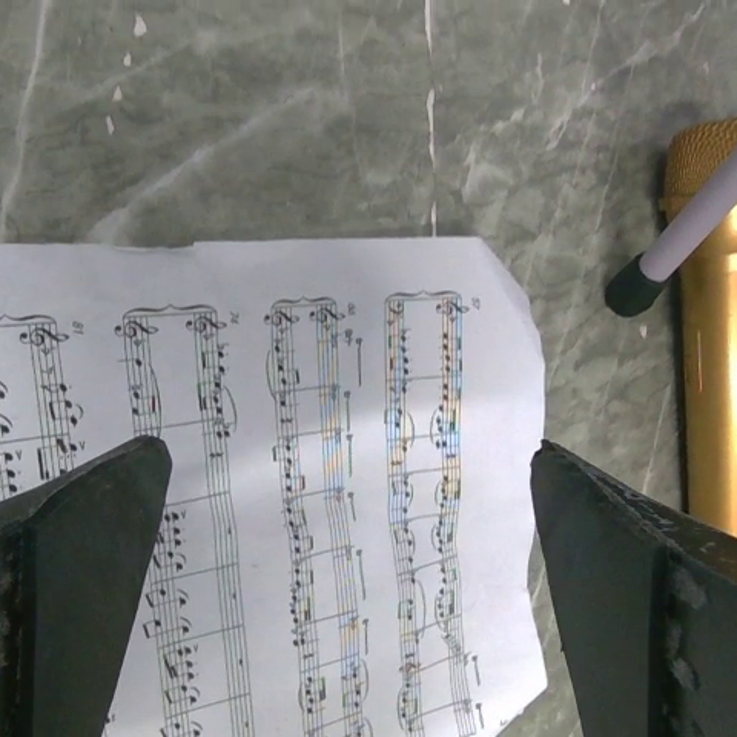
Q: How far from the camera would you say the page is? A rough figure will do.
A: Judging by eye, the page is 23 centimeters from the camera.
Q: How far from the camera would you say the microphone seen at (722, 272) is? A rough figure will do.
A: Judging by eye, the microphone seen at (722, 272) is 28 centimeters from the camera.
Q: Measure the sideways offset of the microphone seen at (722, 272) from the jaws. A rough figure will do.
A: The off-center distance of the microphone seen at (722, 272) from the gripper centerline is 15 centimeters right.
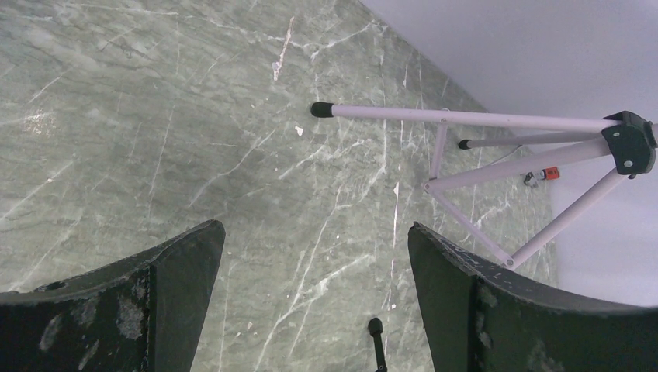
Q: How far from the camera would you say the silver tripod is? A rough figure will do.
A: Judging by eye, the silver tripod is 30 centimeters from the camera.
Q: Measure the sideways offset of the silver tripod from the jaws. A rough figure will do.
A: The off-center distance of the silver tripod from the gripper centerline is 27 centimeters right.
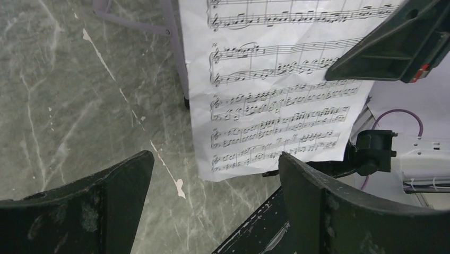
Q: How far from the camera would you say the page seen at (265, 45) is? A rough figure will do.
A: Judging by eye, the page is 18 centimeters from the camera.
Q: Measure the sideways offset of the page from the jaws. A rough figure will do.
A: The off-center distance of the page from the gripper centerline is 4 centimeters right.
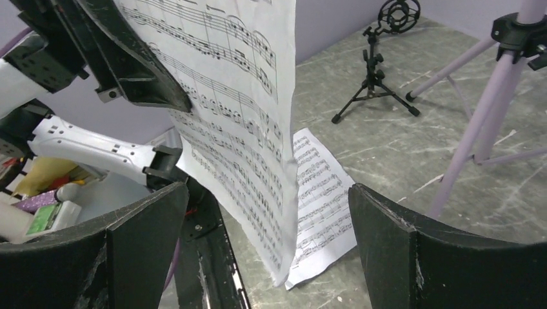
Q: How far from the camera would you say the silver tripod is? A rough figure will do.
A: Judging by eye, the silver tripod is 26 centimeters from the camera.
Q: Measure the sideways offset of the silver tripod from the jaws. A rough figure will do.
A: The off-center distance of the silver tripod from the gripper centerline is 23 centimeters right.
